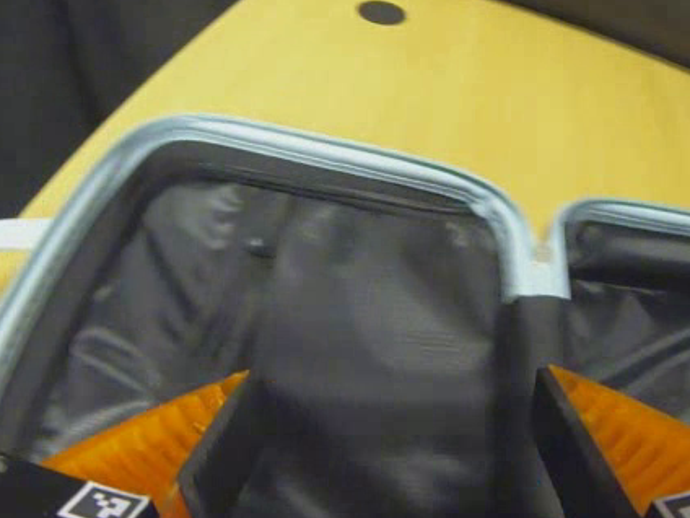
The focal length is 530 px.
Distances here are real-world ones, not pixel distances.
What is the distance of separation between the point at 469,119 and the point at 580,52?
0.221 m

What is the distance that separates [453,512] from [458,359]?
8.7 cm

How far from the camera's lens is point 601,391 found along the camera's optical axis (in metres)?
0.126

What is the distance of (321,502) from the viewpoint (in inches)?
8.41

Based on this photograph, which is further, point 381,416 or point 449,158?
point 449,158

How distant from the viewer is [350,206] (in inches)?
11.28

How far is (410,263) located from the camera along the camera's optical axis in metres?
0.274

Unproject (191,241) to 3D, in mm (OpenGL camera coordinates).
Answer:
(-82, 8, -271)

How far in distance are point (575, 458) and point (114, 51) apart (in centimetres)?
75.2

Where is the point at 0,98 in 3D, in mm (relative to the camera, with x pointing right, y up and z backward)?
(-482, 218, -571)

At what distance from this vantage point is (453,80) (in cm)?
42.5

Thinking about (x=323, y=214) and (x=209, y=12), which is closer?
(x=323, y=214)

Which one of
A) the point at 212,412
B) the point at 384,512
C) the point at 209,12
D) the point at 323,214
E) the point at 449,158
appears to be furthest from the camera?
the point at 209,12

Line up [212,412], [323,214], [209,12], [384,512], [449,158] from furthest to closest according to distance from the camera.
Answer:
[209,12] > [449,158] > [323,214] > [384,512] > [212,412]

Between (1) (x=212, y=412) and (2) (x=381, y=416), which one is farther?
(2) (x=381, y=416)

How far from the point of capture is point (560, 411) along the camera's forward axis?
119 mm

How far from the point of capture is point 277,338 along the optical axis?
0.825 ft

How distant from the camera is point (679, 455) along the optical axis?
0.089 m

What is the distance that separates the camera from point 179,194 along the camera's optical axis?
0.928 ft

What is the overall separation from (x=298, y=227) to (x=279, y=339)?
0.071 meters

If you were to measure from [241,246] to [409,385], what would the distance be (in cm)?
11.7

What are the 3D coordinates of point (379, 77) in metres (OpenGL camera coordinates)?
(0.028, 0.173, -0.413)

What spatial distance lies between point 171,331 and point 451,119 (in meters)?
0.279
